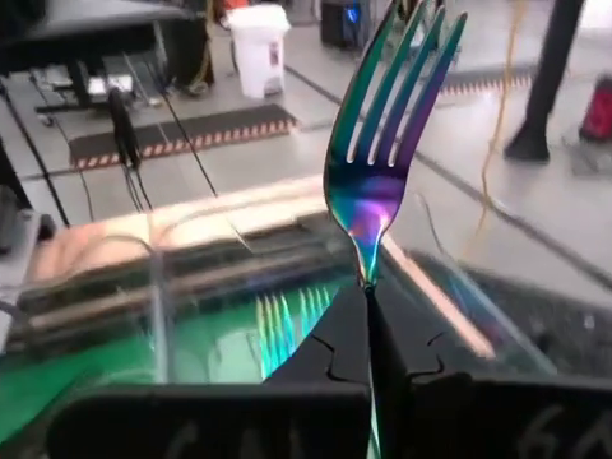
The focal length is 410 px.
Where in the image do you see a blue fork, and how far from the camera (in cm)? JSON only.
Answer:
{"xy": [365, 191], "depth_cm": 11.6}

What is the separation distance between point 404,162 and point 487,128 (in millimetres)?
3055

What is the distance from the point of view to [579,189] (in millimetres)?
2151

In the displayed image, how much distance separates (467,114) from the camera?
303.0 centimetres

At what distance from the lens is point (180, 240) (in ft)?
1.31

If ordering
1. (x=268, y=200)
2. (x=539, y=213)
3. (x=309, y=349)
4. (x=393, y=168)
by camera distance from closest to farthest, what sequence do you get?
(x=309, y=349) < (x=393, y=168) < (x=268, y=200) < (x=539, y=213)

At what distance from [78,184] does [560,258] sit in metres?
2.34

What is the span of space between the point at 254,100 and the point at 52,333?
317.4cm

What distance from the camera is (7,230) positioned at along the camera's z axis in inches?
14.88

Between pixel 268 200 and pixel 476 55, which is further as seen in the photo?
pixel 476 55

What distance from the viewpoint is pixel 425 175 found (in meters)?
2.34

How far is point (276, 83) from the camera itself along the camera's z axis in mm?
3337

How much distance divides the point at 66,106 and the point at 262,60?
1.45 m

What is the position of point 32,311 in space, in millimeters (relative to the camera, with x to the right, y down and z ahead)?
(-208, 63, 316)

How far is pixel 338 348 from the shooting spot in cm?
7.0

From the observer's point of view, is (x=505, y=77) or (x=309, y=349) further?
(x=505, y=77)

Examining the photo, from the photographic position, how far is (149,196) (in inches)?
83.85

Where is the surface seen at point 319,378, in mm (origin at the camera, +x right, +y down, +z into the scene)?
(2, 22, 60)
